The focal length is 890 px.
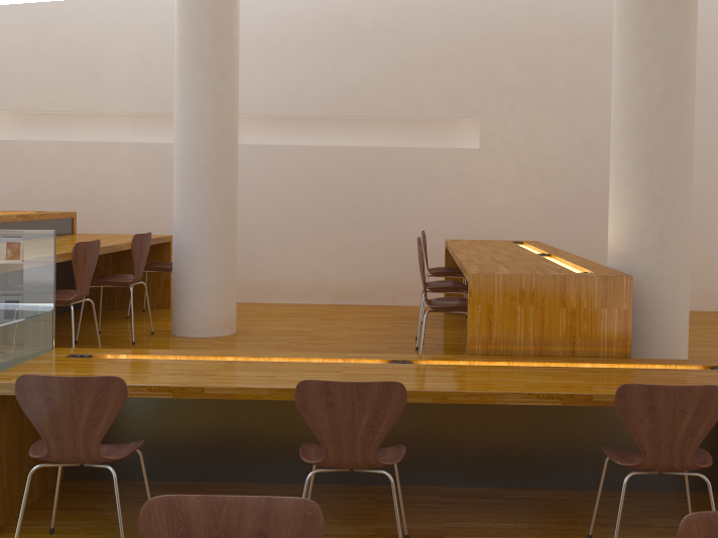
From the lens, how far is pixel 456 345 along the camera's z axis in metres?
5.80

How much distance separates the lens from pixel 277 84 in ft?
25.4

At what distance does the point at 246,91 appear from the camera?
305 inches

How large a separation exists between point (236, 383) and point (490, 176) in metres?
4.66

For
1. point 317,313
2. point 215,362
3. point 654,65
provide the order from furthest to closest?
point 317,313, point 654,65, point 215,362

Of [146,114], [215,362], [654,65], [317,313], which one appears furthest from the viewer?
[146,114]

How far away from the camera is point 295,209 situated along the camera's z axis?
7.82 m

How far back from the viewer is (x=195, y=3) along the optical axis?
584 cm

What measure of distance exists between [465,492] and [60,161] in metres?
5.28

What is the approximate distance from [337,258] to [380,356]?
378 centimetres

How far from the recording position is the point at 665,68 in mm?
4400

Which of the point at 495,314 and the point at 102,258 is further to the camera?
the point at 102,258

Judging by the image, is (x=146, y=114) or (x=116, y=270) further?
(x=146, y=114)

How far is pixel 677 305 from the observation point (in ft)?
14.8

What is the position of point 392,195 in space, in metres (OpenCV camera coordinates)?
(0.29, -0.64, 7.75)

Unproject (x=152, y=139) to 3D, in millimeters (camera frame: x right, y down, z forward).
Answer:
(-1840, -1162, 8064)

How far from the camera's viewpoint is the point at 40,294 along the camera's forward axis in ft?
13.9

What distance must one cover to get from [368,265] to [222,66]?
2.51 metres

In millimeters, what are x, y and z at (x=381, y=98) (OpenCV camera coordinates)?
(196, -1482, 7688)

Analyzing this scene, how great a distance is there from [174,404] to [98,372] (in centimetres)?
59

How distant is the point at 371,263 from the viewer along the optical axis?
782cm

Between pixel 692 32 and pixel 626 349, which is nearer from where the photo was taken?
pixel 626 349

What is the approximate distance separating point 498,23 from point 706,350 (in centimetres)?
341
